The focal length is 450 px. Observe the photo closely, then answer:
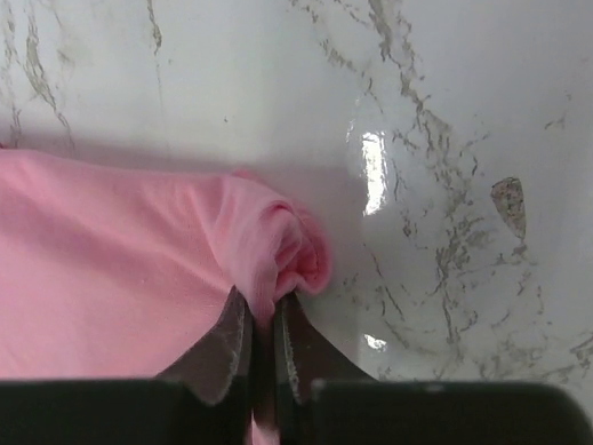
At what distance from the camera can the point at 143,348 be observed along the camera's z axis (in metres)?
0.180

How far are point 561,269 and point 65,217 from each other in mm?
170

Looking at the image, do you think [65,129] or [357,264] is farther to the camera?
[65,129]

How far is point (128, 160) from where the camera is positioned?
172 millimetres

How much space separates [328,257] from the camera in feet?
0.454

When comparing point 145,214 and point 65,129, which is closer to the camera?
point 145,214

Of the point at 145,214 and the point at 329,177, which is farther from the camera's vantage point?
the point at 145,214

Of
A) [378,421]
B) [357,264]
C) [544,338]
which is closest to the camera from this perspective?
[378,421]

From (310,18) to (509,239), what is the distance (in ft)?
0.257

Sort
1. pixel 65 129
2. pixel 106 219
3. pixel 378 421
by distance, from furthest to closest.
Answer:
pixel 65 129 → pixel 106 219 → pixel 378 421

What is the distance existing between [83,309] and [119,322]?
0.020 meters

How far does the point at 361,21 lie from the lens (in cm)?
11.8

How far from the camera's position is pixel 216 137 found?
14.9cm

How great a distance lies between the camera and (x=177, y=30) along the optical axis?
0.145m

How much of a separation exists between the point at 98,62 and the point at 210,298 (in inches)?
3.89

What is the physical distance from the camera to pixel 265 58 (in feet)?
0.437

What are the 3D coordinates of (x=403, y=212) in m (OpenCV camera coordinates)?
(0.030, -0.003, 0.125)

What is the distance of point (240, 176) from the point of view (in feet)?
0.481

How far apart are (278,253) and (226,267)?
0.023 metres

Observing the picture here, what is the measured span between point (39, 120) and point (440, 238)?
0.176 metres

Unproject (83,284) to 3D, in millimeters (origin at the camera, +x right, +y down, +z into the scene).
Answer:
(-89, 26, 181)

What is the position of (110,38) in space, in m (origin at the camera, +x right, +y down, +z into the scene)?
(-0.068, -0.067, 0.160)

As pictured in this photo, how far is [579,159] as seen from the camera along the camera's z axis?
0.103 m
